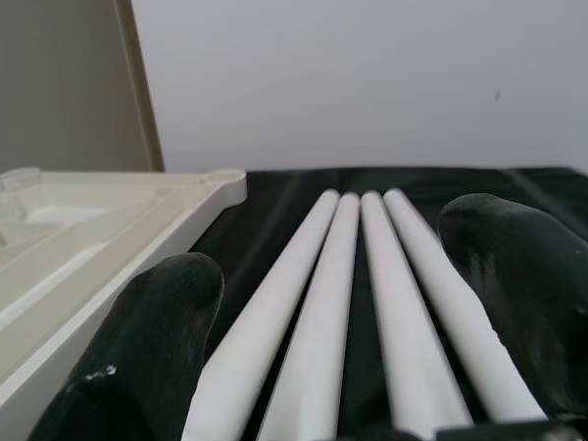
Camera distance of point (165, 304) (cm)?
About 7.2 cm
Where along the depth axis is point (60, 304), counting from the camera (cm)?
About 27.1 cm
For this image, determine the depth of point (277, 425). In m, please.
About 0.187 m
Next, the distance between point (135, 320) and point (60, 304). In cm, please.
About 24.9 cm
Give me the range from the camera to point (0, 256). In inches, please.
About 13.3 in
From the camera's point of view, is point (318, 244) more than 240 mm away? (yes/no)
Yes
